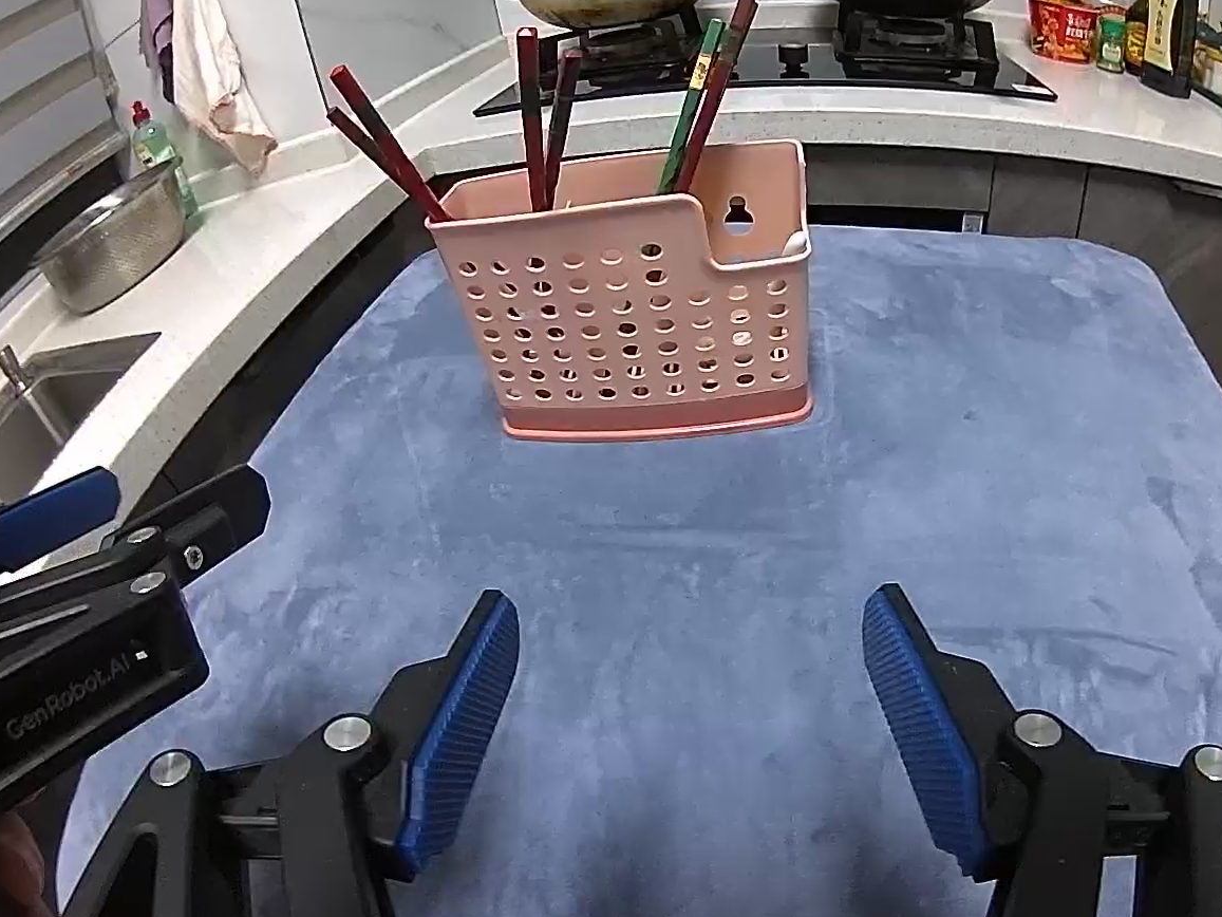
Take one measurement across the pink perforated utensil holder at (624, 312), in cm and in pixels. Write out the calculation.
Actual size ≈ 15.8 cm
Opposite edges: (613, 157), (638, 438)
Size in pixels = √((638 − 613)² + (438 − 157)²) = 282 px
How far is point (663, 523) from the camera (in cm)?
33.1
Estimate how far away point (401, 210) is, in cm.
69.0
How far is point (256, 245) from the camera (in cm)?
57.2
